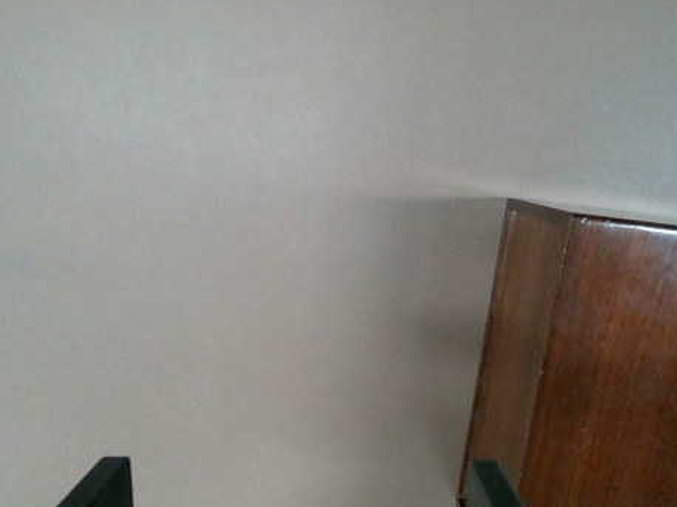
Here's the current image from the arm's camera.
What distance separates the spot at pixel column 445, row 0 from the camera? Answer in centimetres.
57.3 cm.
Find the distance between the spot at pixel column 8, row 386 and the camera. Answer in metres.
0.674 m.
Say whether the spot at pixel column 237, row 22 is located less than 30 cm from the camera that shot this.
Nope.
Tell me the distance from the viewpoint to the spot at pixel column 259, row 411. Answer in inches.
25.6 in.
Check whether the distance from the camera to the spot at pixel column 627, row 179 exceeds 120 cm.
Nope.
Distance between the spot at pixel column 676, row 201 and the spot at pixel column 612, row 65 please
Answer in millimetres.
151 mm.
